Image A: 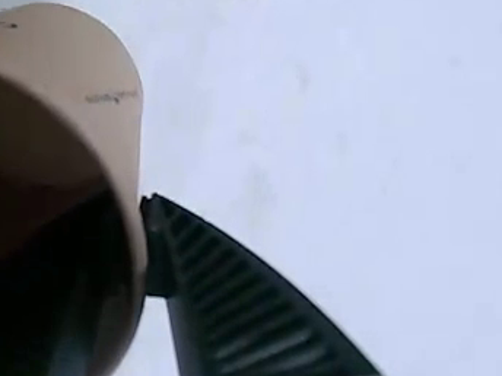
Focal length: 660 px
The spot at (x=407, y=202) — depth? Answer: The spot at (x=407, y=202) appears at a camera distance of 25.7cm.
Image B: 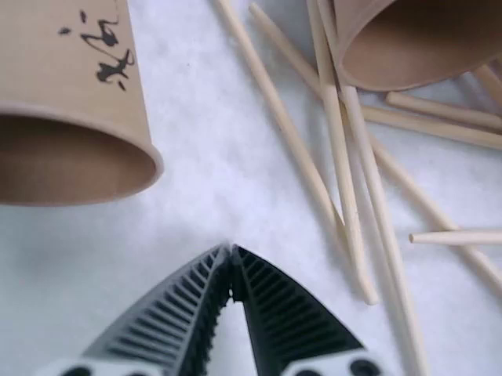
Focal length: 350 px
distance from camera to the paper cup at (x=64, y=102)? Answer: The range from the camera to the paper cup at (x=64, y=102) is 8.0cm.
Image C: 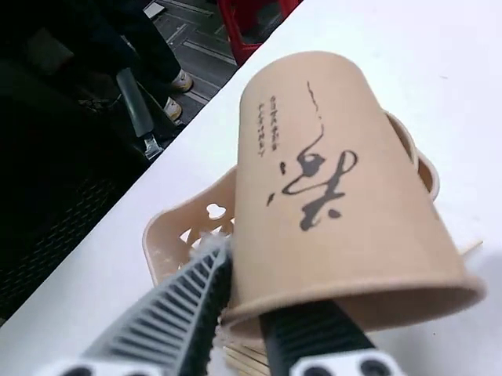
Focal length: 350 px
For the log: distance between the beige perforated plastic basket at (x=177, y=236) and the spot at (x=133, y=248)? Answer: The distance from the beige perforated plastic basket at (x=177, y=236) to the spot at (x=133, y=248) is 19.9cm.
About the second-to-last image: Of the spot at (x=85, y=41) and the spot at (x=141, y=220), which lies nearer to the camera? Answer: Of the spot at (x=85, y=41) and the spot at (x=141, y=220), the one in front from the camera's view is the spot at (x=85, y=41).
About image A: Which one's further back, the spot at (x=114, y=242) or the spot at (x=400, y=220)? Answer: Of the spot at (x=114, y=242) and the spot at (x=400, y=220), the more remote from the camera is the spot at (x=400, y=220).
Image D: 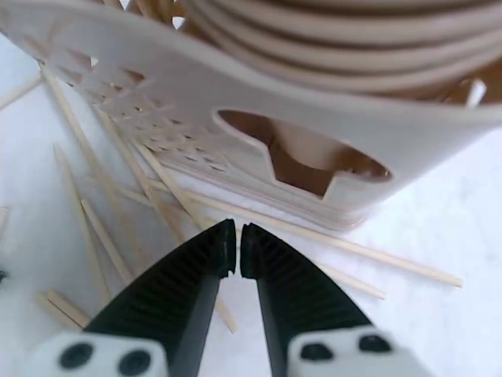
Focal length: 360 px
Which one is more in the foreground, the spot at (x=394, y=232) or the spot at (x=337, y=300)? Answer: Of the spot at (x=394, y=232) and the spot at (x=337, y=300), the camera is closer to the spot at (x=337, y=300).
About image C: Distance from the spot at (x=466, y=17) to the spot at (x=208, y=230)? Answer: As the crow flies, the spot at (x=208, y=230) to the spot at (x=466, y=17) is 37.4cm.
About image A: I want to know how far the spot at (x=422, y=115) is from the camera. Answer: The spot at (x=422, y=115) lies at roughly 25.6cm from the camera.
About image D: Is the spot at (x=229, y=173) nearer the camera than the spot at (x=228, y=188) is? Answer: yes
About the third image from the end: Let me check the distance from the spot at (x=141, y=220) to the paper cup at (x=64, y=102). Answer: The distance of the spot at (x=141, y=220) from the paper cup at (x=64, y=102) is about 6.8cm.
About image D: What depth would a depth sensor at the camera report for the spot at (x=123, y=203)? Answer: Along the camera's viewing axis, the spot at (x=123, y=203) is 23.7cm out.
